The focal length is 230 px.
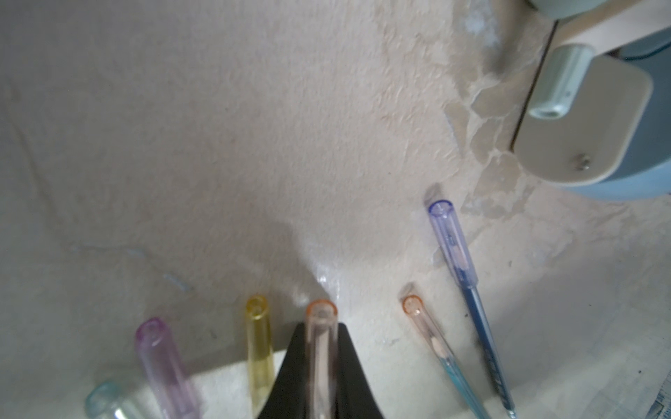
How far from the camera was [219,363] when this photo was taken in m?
0.085

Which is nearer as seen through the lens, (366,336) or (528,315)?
(366,336)

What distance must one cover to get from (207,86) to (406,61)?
0.065 metres

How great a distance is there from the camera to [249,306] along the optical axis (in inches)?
3.28

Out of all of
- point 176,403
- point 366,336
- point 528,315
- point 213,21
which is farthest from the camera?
point 528,315

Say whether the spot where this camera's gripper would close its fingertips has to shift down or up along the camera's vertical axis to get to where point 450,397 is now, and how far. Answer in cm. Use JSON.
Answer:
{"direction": "down", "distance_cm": 6.3}

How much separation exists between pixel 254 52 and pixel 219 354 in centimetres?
9.4

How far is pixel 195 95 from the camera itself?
0.063 meters

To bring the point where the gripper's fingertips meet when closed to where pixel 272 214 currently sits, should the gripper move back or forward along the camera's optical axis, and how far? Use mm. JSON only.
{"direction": "back", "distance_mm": 17}

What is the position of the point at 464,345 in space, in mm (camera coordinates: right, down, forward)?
(82, 78, 137)

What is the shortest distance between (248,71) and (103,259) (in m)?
0.064

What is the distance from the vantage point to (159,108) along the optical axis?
61 mm

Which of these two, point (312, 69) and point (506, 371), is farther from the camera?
point (506, 371)

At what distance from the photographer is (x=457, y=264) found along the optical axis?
0.114 m

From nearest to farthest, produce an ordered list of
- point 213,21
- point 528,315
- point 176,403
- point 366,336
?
point 213,21 < point 176,403 < point 366,336 < point 528,315

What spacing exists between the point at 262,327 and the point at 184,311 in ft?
0.087

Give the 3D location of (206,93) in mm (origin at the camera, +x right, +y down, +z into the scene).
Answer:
(-32, -28, 64)

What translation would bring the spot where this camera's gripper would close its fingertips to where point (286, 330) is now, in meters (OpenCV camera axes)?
(-0.015, -0.004, -0.004)

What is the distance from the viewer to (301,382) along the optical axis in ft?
0.209

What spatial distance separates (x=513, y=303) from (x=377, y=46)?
16.2 cm

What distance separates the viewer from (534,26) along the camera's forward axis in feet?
0.317

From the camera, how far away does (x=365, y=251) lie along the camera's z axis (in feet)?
0.313

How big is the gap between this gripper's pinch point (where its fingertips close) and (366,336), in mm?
23

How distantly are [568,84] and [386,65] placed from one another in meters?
0.057

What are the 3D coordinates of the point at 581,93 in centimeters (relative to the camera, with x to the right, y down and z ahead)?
(9.3, -3.7, 8.5)

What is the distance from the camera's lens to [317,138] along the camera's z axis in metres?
0.078
